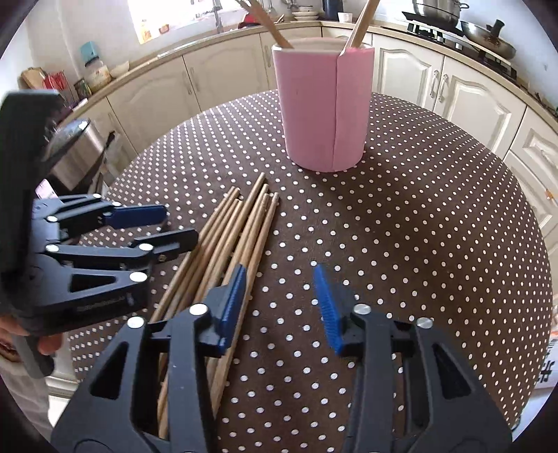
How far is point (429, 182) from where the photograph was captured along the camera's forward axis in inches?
6.78

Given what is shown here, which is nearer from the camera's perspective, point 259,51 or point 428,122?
point 428,122

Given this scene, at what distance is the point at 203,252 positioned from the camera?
0.507 feet

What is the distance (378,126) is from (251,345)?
10.56 inches

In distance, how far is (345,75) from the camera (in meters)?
0.119

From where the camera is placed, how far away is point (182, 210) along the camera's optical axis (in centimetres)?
18.8

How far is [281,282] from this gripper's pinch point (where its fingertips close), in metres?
0.013

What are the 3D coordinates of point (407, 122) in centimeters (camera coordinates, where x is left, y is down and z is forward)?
(-17.4, -12.8, 23.9)

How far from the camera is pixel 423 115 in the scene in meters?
0.250

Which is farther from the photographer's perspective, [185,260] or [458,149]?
[458,149]

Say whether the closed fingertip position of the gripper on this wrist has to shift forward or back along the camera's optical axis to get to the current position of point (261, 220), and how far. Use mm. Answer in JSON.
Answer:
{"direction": "forward", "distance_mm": 37}

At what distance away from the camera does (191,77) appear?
2.804 feet

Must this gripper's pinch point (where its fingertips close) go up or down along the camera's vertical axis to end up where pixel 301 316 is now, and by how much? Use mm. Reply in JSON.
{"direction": "down", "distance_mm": 26}

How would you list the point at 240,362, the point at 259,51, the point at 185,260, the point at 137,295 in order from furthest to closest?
the point at 259,51 > the point at 185,260 > the point at 240,362 > the point at 137,295

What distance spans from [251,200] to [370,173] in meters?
0.112

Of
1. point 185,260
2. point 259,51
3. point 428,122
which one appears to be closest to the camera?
point 185,260

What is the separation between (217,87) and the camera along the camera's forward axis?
0.973 metres

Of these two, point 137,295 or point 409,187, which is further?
point 409,187

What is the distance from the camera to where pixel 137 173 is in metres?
0.239

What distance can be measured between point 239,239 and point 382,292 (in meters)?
0.109

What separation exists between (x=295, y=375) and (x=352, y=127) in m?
0.184

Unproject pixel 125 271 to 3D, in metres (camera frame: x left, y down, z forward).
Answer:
(0.086, 0.031, 0.094)

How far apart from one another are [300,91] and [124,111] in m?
1.103

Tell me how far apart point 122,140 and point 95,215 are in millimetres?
1079

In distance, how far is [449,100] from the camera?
60.9 cm

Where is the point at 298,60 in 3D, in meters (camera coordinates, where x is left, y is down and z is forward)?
(-0.012, -0.104, 0.117)

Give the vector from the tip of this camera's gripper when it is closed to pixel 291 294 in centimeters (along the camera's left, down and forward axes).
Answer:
(-0.6, 1.4, 0.5)
